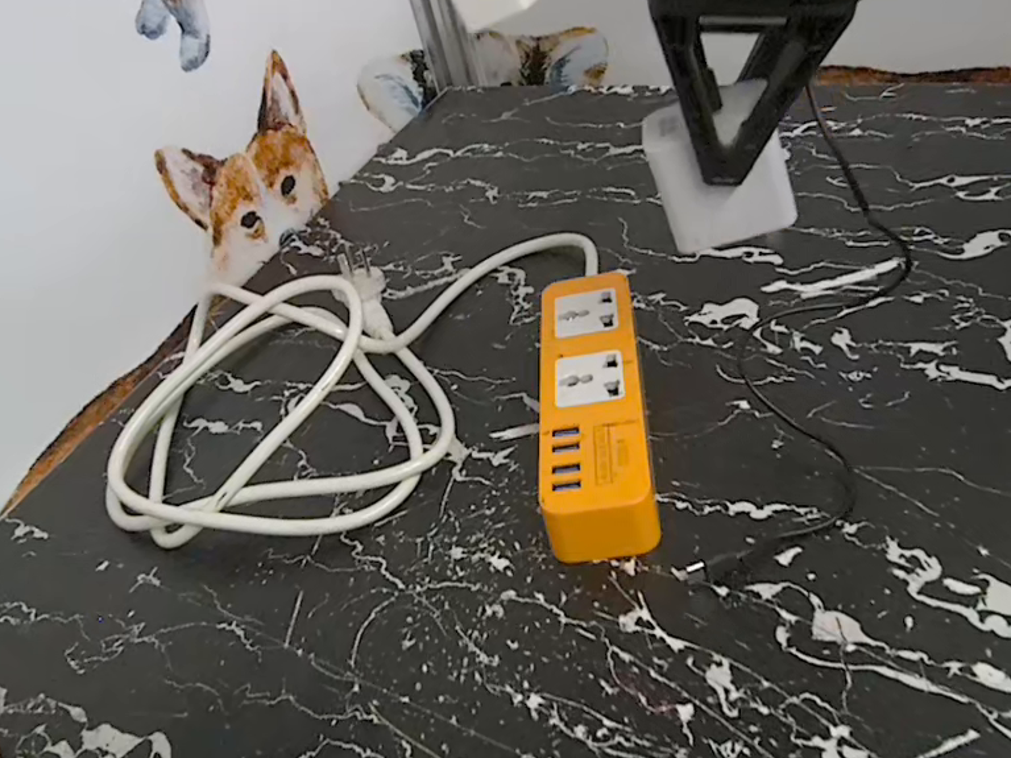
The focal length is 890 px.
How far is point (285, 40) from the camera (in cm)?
71.1
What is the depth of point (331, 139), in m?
0.764
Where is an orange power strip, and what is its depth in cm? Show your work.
Location: (599, 484)
Opposite edges: (542, 424), (643, 412)
Span in the image = √((643 − 542)² + (424 − 412)²) = 102 px
True span ≈ 4.7 cm
Depth = focal length × true span / span in the image = 890 × 4.7 / 102 = 41.0 cm
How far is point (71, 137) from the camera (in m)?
0.567
